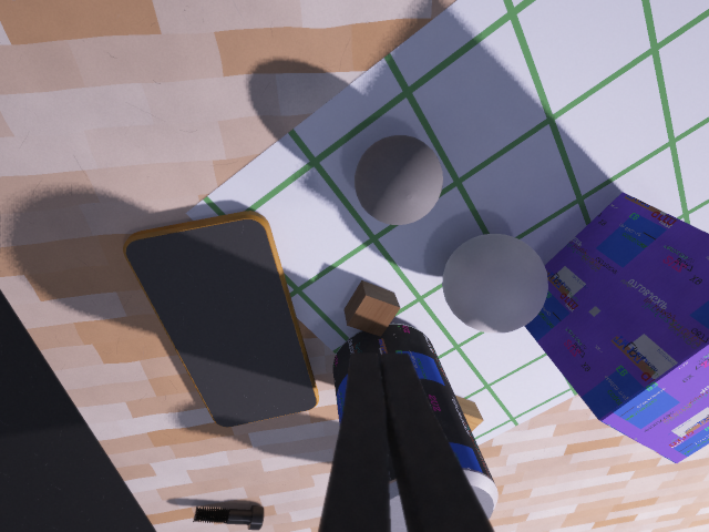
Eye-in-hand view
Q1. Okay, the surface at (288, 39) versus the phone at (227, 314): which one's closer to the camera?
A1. the surface at (288, 39)

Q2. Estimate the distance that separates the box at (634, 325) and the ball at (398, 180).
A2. 14.1 centimetres

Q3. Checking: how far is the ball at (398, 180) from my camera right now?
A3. 16.8 centimetres

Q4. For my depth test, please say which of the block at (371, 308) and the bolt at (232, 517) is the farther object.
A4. the bolt

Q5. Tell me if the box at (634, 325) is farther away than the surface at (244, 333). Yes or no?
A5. no

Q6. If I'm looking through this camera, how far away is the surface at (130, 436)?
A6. 28.6 centimetres

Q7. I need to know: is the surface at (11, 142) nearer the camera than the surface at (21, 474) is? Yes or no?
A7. yes

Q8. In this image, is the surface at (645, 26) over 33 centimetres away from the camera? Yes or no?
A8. no

